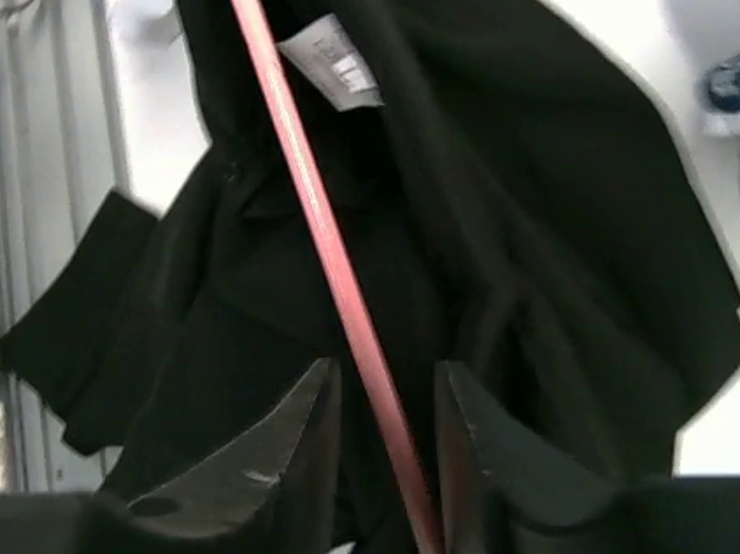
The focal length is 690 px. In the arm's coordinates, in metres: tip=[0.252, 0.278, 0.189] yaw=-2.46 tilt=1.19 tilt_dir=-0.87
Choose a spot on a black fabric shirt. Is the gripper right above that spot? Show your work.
Black fabric shirt: pixel (532, 244)
Spot straight below the gripper: (409, 460)
Gap right in the picture ≈ 0.051 m
Gap up in the picture ≈ 0.072 m
Picture right, in the arm's axes = (cos(yaw), sin(yaw)) = (cos(-2.46), sin(-2.46)) = (-0.777, -0.630)
Picture up, in the arm's axes = (-sin(yaw), cos(yaw)) = (0.630, -0.777)
Move = gap right · picture right + gap up · picture up = 0.051 · (-0.777, -0.630) + 0.072 · (0.630, -0.777) = (0.006, -0.088) m
New position = tip + move = (0.252, 0.278) + (0.006, -0.088) = (0.258, 0.190) m
Length of the move = √(0.006² + (-0.088)²) = 0.088 m
Lined up (within 0.02 m)? 0.088 ≥ 0.02, so no
